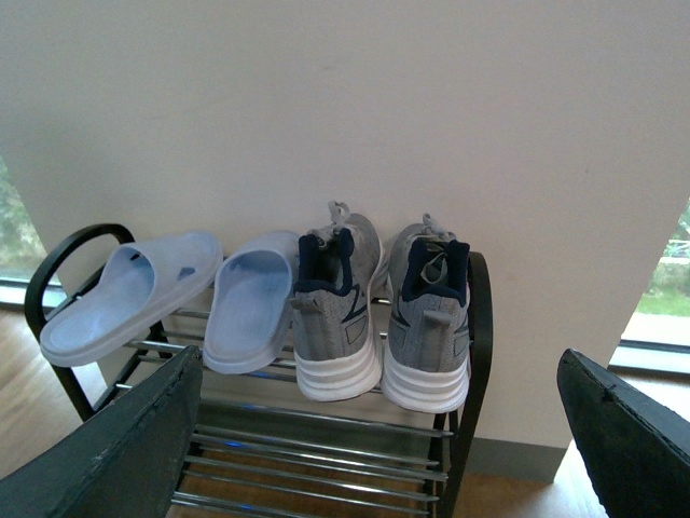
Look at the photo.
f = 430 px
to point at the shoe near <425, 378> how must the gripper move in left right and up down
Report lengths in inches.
2.5 in right; 8.3 in down

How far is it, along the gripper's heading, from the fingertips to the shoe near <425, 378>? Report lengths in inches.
8.1 in

